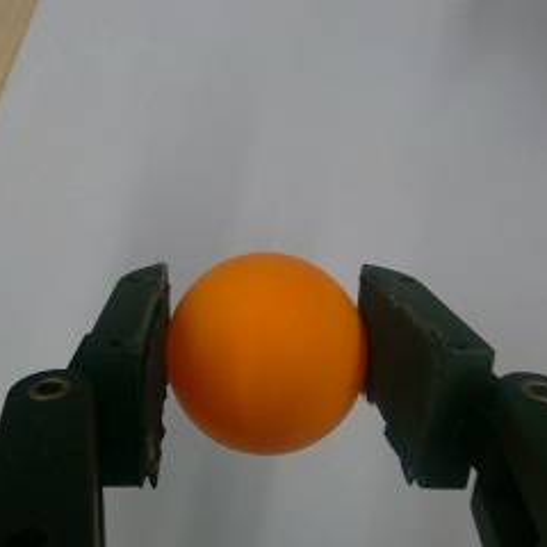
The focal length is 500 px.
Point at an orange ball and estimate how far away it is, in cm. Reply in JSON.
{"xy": [265, 336], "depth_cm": 7.9}
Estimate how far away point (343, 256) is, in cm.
26.0
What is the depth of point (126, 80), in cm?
34.5
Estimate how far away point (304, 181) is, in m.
0.28
